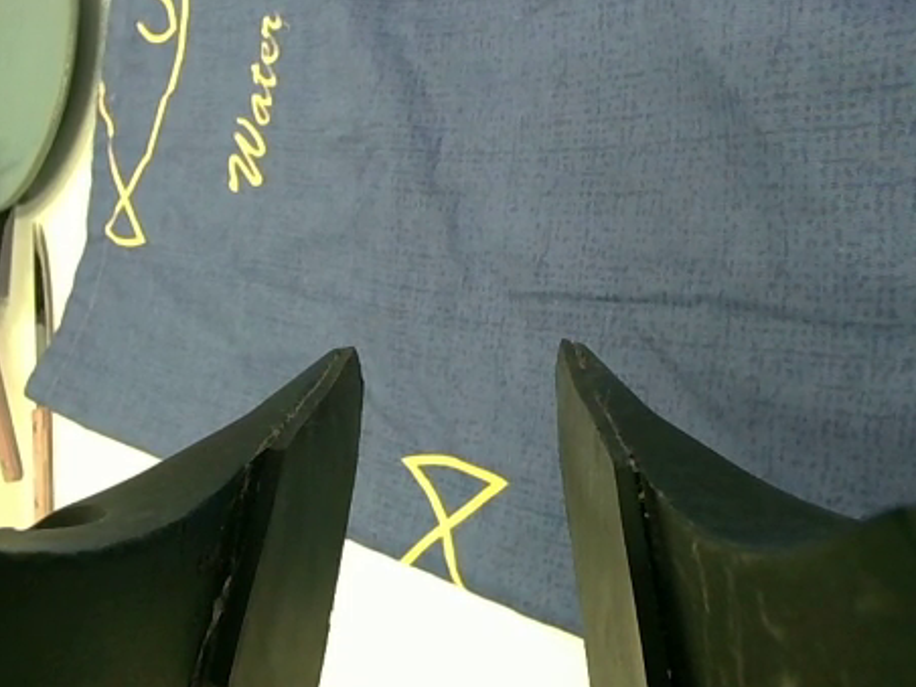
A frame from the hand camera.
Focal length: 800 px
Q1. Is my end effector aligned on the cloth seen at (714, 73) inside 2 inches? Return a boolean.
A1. false

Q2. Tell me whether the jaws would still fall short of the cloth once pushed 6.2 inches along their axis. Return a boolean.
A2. false

